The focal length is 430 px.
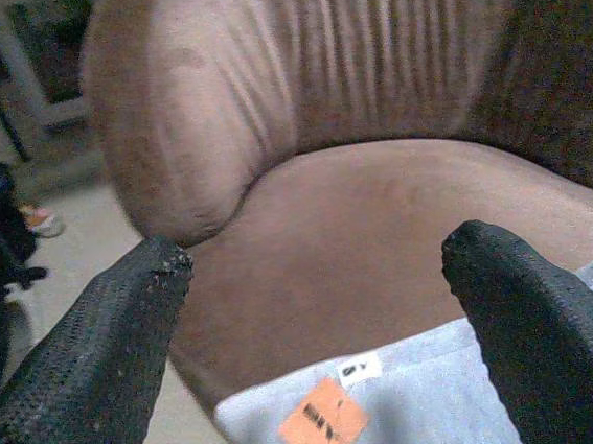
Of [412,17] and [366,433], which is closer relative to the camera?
[366,433]

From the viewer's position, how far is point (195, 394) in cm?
53.6

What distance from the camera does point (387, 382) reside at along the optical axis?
252mm

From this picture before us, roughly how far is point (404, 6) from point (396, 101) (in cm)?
15.2

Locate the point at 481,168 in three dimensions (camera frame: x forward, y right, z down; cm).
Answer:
(72.6, 31.1, -9.0)

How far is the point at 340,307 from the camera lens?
19.79 inches

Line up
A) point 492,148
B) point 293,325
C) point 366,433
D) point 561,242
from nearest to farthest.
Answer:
1. point 366,433
2. point 293,325
3. point 561,242
4. point 492,148

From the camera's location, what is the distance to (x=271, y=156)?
73.1 centimetres

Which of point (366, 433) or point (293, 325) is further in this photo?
point (293, 325)

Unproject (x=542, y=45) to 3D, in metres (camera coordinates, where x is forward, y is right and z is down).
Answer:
(0.687, 0.389, -0.280)

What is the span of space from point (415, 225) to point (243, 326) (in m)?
0.275

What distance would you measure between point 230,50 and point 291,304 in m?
0.363

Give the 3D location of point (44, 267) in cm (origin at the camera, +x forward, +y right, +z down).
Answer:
(109.0, -65.7, 12.0)

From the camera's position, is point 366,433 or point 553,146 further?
point 553,146

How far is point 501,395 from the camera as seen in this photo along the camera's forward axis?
8.5cm

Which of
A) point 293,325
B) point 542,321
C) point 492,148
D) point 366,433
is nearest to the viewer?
point 542,321

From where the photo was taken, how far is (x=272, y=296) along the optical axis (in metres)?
0.525

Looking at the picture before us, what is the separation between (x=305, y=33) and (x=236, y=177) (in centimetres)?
25.8

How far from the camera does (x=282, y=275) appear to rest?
54.5cm

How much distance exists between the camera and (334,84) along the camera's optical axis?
726 millimetres

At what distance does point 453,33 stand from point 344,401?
67.2cm

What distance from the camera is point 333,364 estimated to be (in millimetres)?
272

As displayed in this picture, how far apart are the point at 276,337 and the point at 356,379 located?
0.240 m
